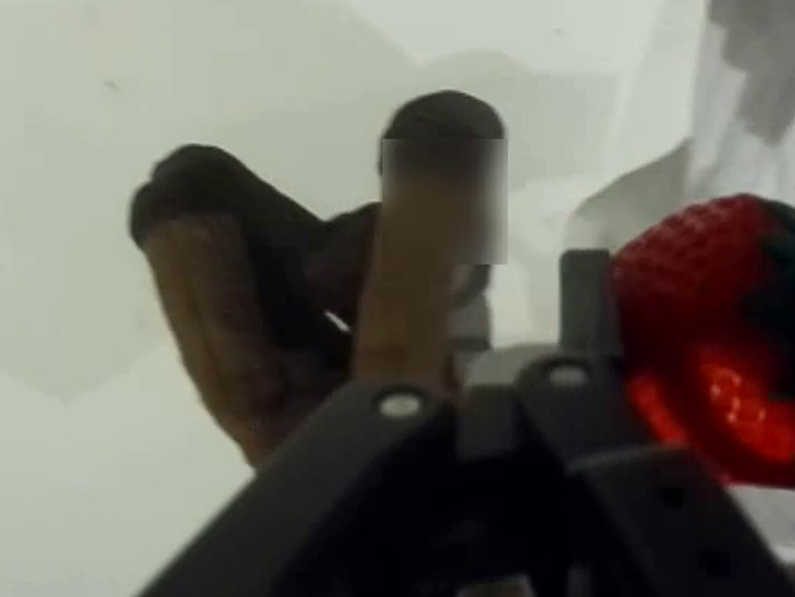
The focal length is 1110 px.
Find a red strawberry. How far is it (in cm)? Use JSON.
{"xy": [726, 358], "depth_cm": 15.4}
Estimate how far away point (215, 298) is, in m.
0.303
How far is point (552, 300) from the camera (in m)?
0.368
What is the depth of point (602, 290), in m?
0.149
